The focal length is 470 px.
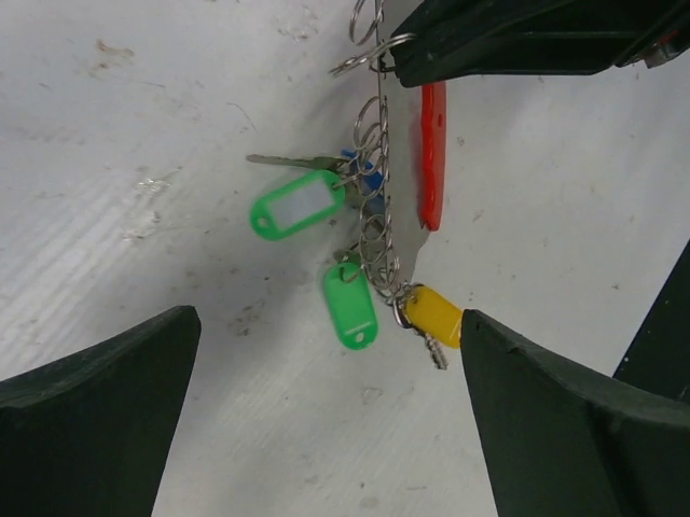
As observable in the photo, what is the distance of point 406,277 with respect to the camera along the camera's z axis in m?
0.256

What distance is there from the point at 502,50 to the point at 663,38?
0.170ft

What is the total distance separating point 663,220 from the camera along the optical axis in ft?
1.112

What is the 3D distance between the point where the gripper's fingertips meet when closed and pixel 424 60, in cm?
9.4

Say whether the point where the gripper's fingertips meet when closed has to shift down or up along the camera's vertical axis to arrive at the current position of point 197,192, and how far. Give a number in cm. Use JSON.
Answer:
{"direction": "up", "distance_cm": 5.0}

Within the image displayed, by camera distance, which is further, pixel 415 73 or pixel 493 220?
pixel 493 220

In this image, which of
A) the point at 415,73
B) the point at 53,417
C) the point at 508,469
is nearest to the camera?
the point at 53,417

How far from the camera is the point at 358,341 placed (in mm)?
248

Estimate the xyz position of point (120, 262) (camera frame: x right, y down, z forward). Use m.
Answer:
(-0.101, 0.002, 0.208)

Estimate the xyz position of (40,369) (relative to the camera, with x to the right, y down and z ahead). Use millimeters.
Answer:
(-61, 22, 91)

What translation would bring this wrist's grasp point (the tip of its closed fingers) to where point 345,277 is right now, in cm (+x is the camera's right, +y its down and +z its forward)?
(0.6, -0.9, 9.3)

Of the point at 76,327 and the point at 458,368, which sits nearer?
the point at 76,327

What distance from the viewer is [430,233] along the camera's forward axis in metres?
0.266

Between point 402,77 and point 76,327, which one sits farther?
point 76,327

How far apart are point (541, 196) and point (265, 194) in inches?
6.96

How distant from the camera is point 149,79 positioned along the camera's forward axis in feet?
0.698

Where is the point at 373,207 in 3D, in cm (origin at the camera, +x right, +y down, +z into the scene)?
(1.5, -2.7, 25.0)

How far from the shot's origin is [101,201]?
20.5 cm

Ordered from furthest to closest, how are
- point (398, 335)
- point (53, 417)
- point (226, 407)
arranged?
1. point (398, 335)
2. point (226, 407)
3. point (53, 417)

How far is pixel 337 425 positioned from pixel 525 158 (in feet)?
0.645

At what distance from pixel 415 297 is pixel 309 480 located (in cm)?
11.1

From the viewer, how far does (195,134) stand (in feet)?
0.722

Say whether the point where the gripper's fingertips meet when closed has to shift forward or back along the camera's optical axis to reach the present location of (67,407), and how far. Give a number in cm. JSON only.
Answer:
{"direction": "back", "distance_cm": 6.9}

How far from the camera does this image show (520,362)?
97 mm

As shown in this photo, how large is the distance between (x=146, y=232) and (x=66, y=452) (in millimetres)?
146

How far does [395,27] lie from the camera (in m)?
0.179

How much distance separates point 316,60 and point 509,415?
0.202 metres
